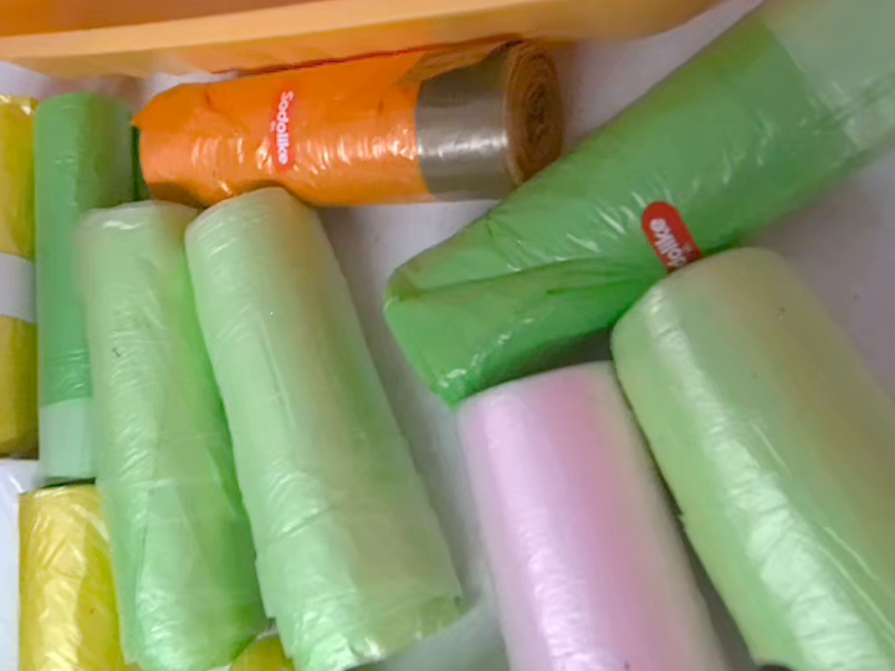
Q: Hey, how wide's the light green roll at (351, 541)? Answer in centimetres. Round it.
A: Roughly 5 centimetres.
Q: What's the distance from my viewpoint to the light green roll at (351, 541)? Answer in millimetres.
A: Roughly 232 millimetres.
